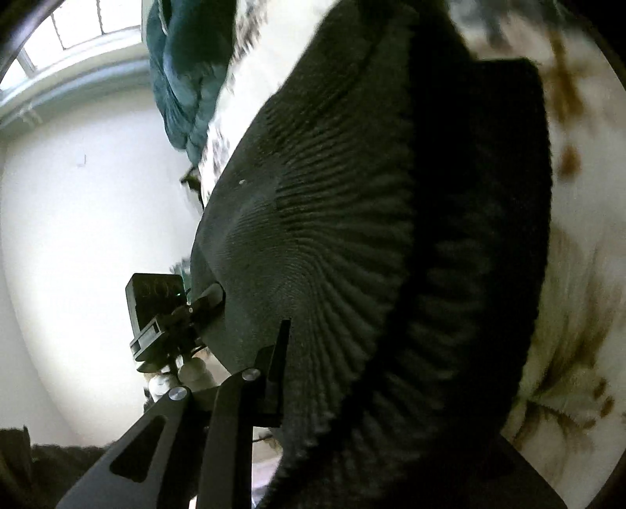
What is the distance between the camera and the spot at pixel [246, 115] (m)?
0.31 m
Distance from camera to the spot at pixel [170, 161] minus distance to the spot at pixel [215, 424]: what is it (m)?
1.73 m
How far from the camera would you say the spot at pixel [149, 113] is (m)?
1.58 m
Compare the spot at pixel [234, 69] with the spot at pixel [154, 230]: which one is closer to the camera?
The spot at pixel [234, 69]
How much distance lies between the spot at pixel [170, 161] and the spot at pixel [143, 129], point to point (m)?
0.48 m
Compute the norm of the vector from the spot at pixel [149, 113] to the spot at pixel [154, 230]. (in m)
1.19 m
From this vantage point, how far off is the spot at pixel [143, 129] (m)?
1.58 m
